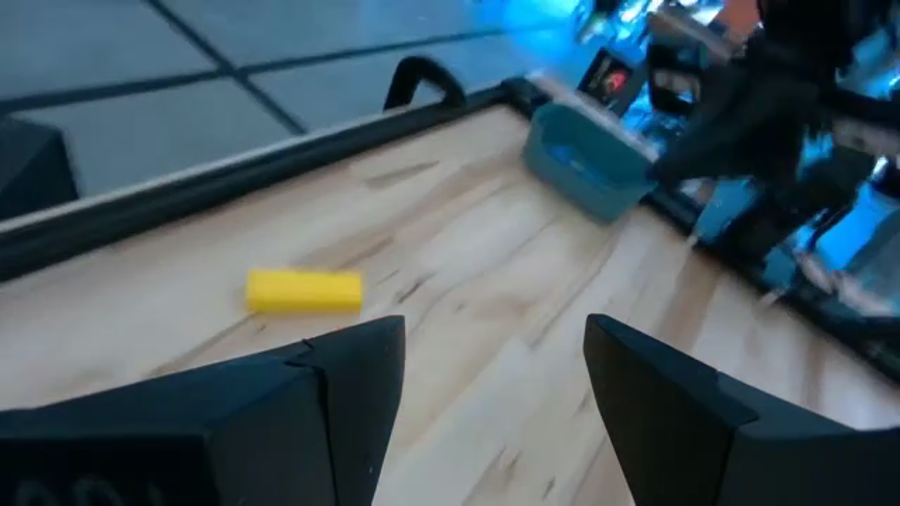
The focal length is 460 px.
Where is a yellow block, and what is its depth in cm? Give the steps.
Location: (283, 290)
Endpoints: (246, 290), (362, 290)
Span in the image = 362 - 246 = 116 px
Real span ≈ 7.4 cm
Depth = focal length · real span / span in the image = 460 · 7.4 / 116 = 29.3 cm
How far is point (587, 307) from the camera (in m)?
0.414
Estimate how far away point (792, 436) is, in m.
0.053
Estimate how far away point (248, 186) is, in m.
0.359
